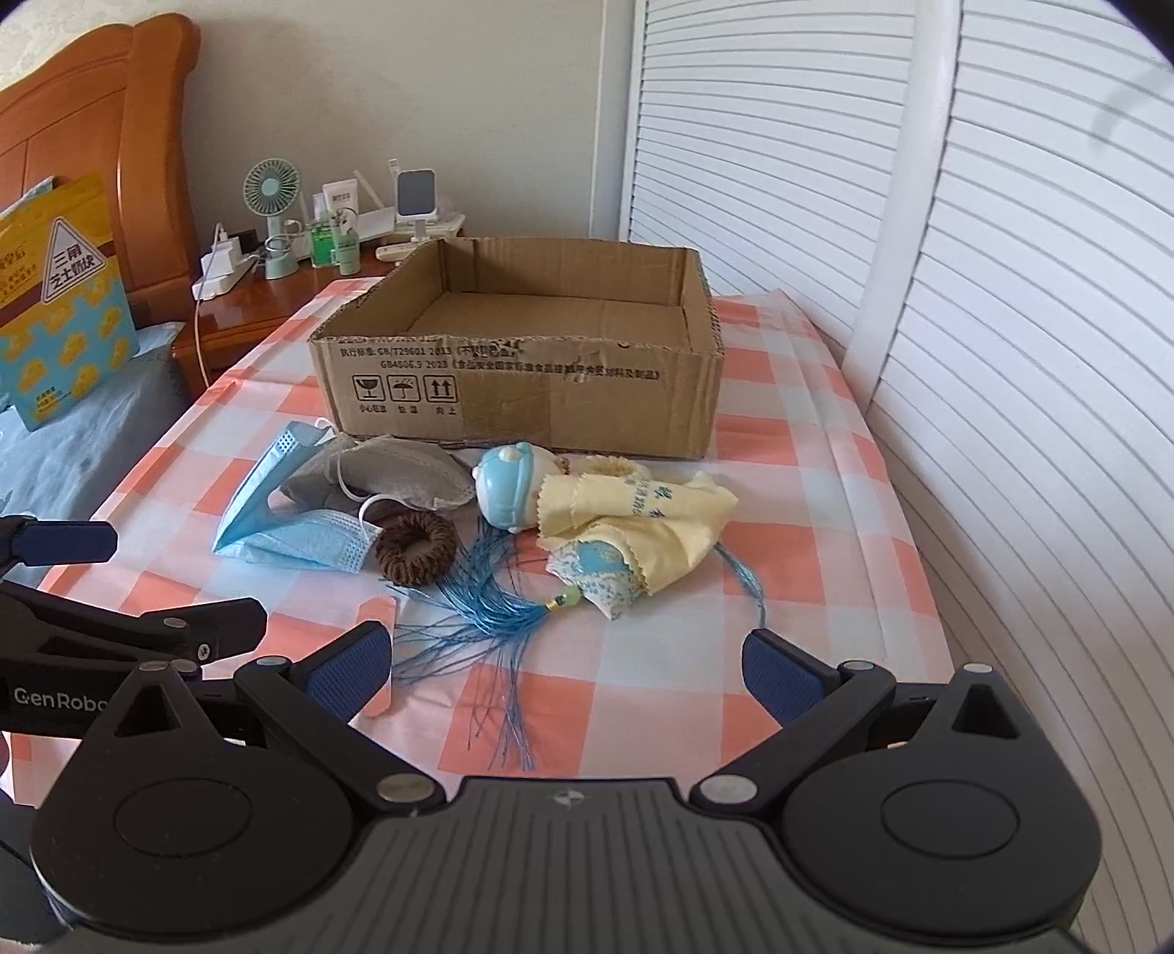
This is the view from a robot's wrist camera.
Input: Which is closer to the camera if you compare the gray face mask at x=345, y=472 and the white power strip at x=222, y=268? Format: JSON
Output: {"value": "gray face mask"}
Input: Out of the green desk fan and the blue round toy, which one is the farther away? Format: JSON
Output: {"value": "green desk fan"}
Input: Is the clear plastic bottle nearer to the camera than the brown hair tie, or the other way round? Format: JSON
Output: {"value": "brown hair tie"}
